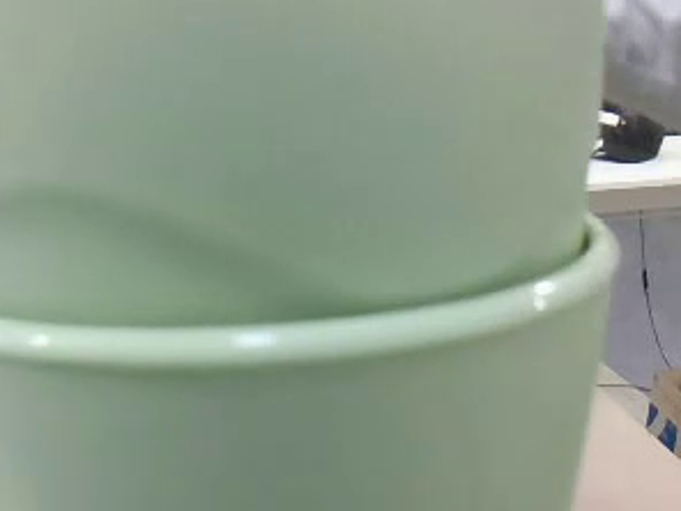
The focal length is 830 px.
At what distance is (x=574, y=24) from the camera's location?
6.4cm

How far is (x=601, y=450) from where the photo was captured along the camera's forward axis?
0.660 meters

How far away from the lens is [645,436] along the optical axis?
67.5cm

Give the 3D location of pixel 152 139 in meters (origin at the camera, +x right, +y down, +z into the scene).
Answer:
(-0.013, -0.008, 0.055)

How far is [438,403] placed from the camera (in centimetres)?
6.1

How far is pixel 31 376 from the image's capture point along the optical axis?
0.059m

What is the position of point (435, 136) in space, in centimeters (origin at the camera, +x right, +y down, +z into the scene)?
(0.7, -0.9, 5.9)

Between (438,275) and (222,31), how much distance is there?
0.077 feet

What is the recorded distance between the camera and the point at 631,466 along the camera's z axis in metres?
0.628

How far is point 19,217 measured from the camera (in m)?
0.058

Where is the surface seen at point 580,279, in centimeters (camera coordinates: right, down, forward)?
(2.1, 0.2, 6.9)

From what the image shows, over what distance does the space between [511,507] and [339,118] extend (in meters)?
0.038

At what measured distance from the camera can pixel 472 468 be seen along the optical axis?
0.065 meters

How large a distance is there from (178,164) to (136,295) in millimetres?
10

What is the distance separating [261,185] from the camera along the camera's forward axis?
56mm
